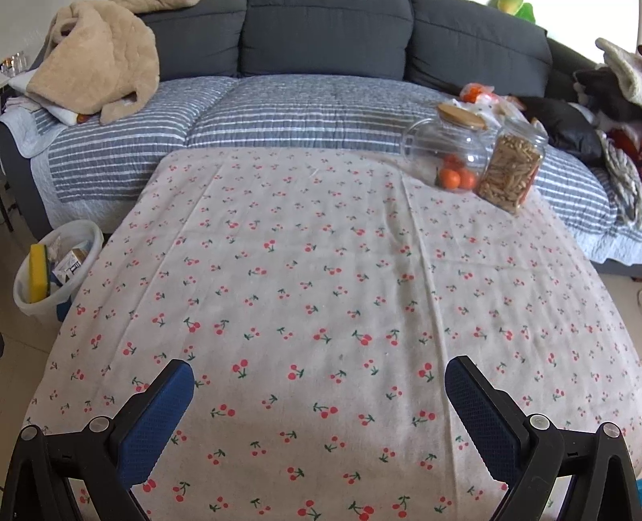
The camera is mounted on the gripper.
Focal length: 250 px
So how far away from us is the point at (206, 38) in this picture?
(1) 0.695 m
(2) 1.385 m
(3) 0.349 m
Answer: 1
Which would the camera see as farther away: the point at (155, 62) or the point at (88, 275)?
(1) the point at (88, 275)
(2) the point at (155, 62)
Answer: 2
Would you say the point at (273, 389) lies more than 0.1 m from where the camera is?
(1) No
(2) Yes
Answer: 2
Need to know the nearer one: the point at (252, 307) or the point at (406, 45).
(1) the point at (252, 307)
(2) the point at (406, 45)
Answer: 1
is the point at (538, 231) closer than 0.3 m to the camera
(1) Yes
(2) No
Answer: 2
